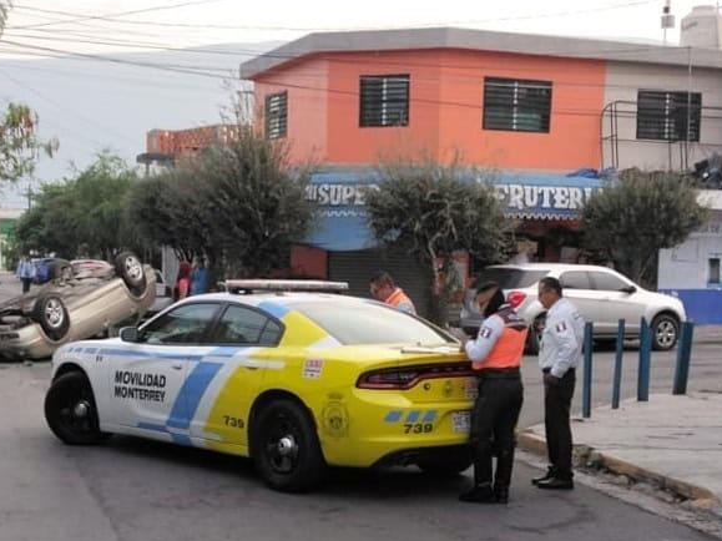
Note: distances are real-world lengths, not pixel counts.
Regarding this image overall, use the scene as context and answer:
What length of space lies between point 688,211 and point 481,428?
18391 millimetres

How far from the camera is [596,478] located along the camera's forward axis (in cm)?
932

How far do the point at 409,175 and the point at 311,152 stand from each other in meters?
6.06

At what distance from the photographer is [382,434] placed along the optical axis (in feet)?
25.2

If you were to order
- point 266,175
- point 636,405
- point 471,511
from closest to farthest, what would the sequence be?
point 471,511
point 636,405
point 266,175

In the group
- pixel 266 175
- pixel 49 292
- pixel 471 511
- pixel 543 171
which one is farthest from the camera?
pixel 543 171

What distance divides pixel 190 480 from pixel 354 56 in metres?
20.8

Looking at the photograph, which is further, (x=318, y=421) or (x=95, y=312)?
(x=95, y=312)

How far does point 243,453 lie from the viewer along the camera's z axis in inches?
336

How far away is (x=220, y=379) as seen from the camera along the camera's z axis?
8.70 metres

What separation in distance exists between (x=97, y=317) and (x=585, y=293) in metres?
8.99

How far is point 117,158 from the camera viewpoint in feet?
189

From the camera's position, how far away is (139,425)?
9.47m

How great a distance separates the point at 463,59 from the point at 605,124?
4.40 meters

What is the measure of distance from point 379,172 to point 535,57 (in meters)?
6.92

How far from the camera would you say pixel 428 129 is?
90.2 ft

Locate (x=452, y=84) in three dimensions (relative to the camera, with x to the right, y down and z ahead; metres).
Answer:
(2.28, -4.67, 27.56)

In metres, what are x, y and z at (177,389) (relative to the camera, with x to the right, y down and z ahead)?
(-1.51, 0.98, 9.09)

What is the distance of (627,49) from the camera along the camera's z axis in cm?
2927

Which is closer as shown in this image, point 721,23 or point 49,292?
point 49,292

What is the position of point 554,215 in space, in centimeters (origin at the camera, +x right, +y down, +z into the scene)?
(458, -132, 2603)

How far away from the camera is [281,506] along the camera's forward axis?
25.4 feet

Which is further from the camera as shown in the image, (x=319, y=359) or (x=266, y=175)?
(x=266, y=175)
